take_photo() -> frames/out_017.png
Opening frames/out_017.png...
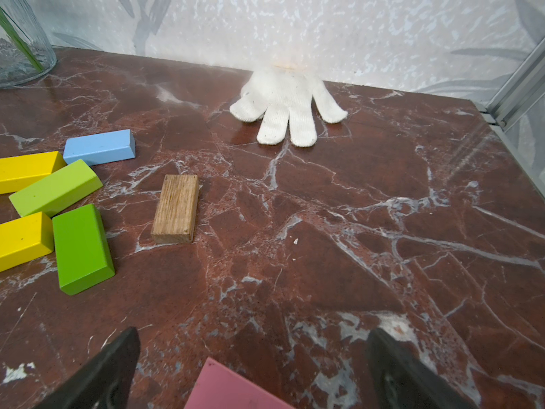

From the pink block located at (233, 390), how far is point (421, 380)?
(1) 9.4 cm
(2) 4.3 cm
(1)
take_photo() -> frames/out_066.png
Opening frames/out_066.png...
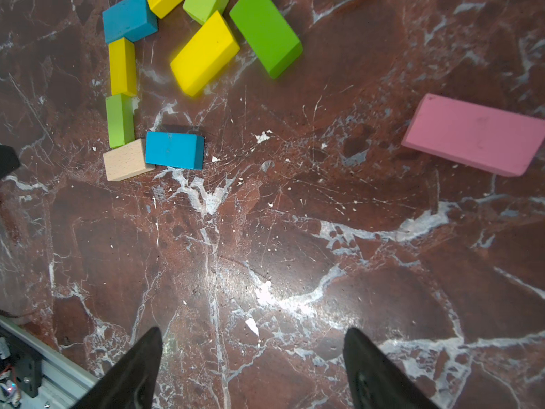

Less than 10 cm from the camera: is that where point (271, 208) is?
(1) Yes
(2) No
(2)
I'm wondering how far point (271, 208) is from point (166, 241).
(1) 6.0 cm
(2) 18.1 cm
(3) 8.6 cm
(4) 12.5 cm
(4)
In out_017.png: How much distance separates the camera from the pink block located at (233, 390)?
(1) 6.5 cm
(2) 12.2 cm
(2)
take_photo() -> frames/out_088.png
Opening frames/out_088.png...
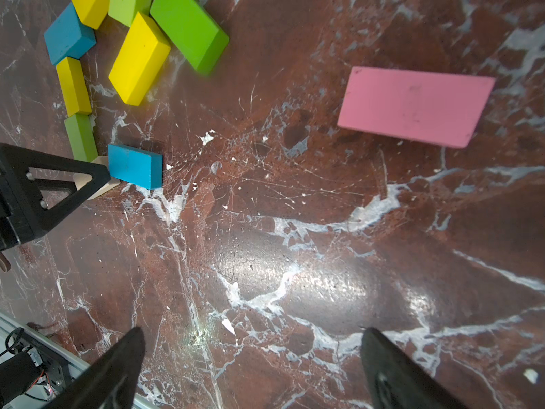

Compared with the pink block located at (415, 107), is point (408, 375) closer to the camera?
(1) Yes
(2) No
(1)
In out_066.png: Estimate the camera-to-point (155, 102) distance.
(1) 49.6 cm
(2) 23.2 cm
(2)
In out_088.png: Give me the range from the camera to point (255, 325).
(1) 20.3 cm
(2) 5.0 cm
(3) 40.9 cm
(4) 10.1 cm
(1)
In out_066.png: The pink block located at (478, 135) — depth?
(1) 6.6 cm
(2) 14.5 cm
(2)
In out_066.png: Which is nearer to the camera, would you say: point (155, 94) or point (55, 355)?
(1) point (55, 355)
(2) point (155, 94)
(2)
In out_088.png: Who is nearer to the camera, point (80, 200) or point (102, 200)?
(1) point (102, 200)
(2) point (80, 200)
(2)
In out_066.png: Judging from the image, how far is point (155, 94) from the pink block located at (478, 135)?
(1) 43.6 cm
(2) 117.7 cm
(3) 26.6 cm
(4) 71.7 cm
(3)
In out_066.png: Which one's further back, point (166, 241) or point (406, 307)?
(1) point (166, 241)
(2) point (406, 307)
(1)
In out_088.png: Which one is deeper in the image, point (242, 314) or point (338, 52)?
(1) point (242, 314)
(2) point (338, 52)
(1)
